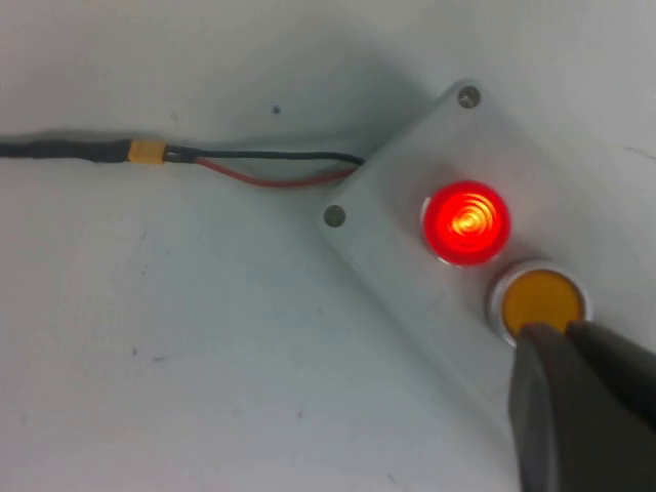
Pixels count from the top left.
Say whether the orange button near x=538, y=297 is located less than 0.5 metres from the camera that shot this. Reply YES or NO. -> YES
From the camera's point of view, is the glowing button switch near x=468, y=221 more than 0.1 metres away? Reply YES or NO. -> YES
What's the range from the camera to pixel x=109, y=175? [metres] -> 0.294 metres
Please report the distance between the lens and pixel x=262, y=259. [metres] -> 0.285 metres
Checking: how far is pixel x=110, y=263 from my camera right now? [metres] -> 0.293 metres
Quick one: depth of pixel x=166, y=298? [metres] -> 0.290 metres
